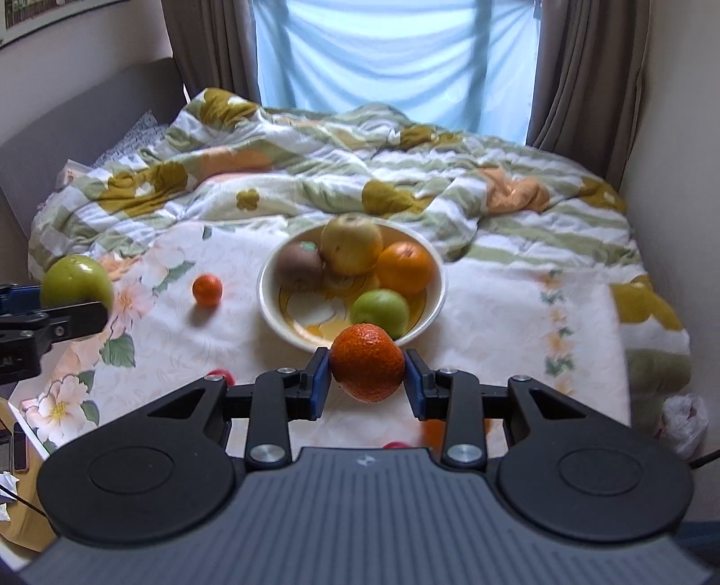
Say how far the spot at pixel (572,254) is from the spot at pixel (534,342). In cm, please. Straight-line distance, the spot at pixel (572,254) to the spot at pixel (534,342): 49.2 cm.
what is distance of the spot at pixel (534,342) to the camera
In cm, please. Along the camera's viewing axis, the spot at pixel (534,342) is 32.0 cm out.
camera to the spot at pixel (198,386) distance pls
In cm, please. The spot at pixel (198,386) appears at a camera distance of 8.3 cm.
Give me the depth of the spot at pixel (256,124). In cm, please. By my estimate, the spot at pixel (256,124) is 95.6 cm from the camera.
distance camera the spot at pixel (633,142)
In cm, please. The z-distance from the camera to the spot at pixel (633,142) is 89.9 cm.
Which is farther out, the spot at pixel (564,361) or the spot at pixel (572,254)? Of the pair the spot at pixel (564,361) and the spot at pixel (572,254), the one farther out is the spot at pixel (572,254).
Estimate depth: the spot at pixel (242,393). In cm, please. The spot at pixel (242,393) appears at a camera distance of 8.9 cm.
Checking: how far is the spot at pixel (242,393) from the spot at pixel (198,386), in cm? Measured point to point, the spot at pixel (242,393) and the spot at pixel (198,386) are 1.3 cm apart.
